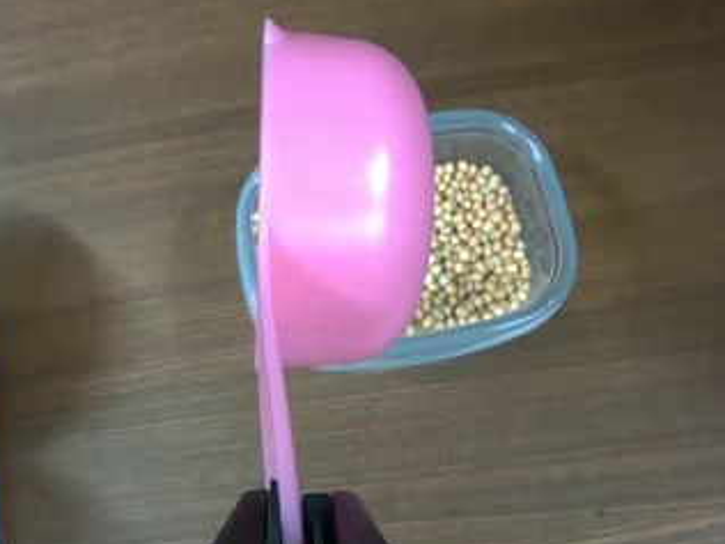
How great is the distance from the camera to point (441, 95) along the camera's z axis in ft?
1.52

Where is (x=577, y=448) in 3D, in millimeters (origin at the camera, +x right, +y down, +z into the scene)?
(113, 94, 409)

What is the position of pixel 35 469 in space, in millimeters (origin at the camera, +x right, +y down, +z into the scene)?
(-182, 110, 401)

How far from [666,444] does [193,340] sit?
263 millimetres

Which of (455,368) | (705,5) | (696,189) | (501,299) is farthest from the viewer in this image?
(705,5)

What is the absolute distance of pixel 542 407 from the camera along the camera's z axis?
16.33 inches

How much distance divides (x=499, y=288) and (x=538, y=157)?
0.230 feet

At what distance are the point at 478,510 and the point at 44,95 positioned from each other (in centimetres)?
36.4

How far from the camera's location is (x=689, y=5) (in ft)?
1.58

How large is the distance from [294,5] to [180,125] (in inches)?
4.36

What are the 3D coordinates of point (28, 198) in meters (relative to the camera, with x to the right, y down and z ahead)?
(-0.207, -0.045, 0.444)

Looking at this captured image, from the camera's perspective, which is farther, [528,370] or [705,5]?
[705,5]

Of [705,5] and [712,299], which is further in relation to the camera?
[705,5]

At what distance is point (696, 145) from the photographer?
45.7 cm

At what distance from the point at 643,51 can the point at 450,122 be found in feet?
0.57

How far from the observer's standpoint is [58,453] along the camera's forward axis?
0.40 metres

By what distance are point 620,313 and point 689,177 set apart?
94 millimetres

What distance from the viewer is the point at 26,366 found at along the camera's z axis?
41.6 centimetres

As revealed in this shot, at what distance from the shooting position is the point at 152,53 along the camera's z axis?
47.1cm

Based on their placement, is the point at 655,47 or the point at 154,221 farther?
the point at 655,47

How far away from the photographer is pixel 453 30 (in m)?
0.48

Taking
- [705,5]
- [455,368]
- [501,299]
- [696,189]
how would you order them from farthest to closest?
1. [705,5]
2. [696,189]
3. [455,368]
4. [501,299]

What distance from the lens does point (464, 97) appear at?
1.523 feet
